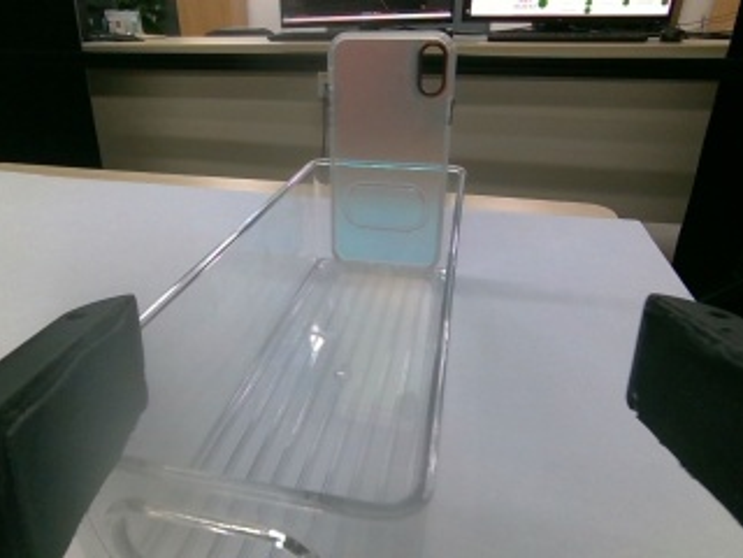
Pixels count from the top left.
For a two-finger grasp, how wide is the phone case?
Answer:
7.2 cm.
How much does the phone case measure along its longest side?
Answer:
14.1 cm.
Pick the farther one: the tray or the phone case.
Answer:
The phone case.
